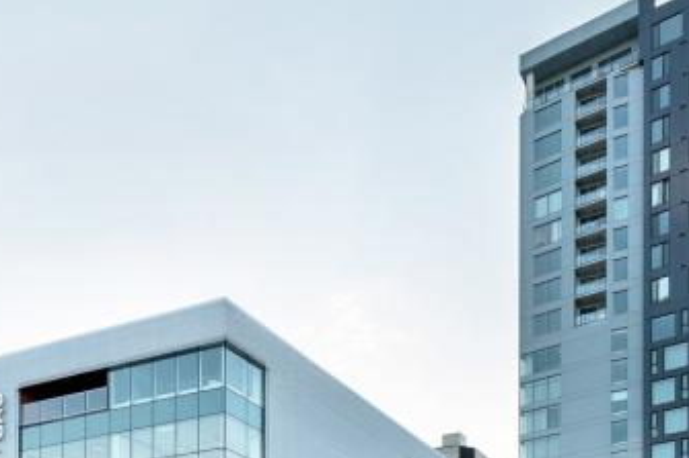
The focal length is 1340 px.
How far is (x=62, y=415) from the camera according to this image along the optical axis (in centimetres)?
6143

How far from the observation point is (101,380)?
199ft

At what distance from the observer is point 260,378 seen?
5961 centimetres

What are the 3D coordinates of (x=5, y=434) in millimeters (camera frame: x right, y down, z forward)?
(-15607, 9553, 63019)

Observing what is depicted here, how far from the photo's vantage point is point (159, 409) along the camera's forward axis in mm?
58298

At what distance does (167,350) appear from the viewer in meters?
58.5

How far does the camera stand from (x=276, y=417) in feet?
196

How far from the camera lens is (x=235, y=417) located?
5697 centimetres

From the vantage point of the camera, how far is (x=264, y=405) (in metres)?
59.3

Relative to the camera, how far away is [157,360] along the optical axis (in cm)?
5903

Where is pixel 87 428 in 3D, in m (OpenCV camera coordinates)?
(-11.39, 8.92, 60.37)

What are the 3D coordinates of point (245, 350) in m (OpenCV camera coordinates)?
(-4.24, 5.27, 58.23)
